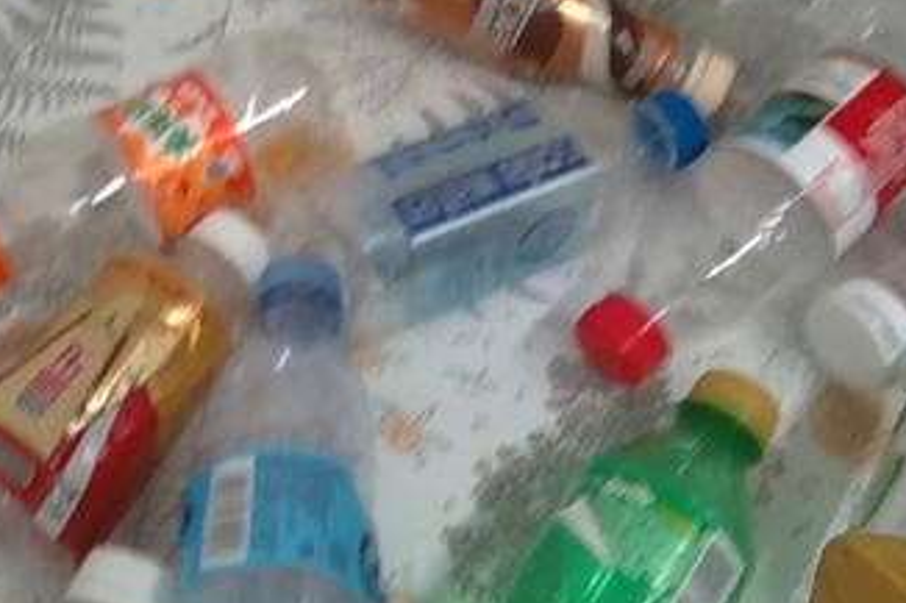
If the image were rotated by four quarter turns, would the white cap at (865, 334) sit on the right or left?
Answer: Right
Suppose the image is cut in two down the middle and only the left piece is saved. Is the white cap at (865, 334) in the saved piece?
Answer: No
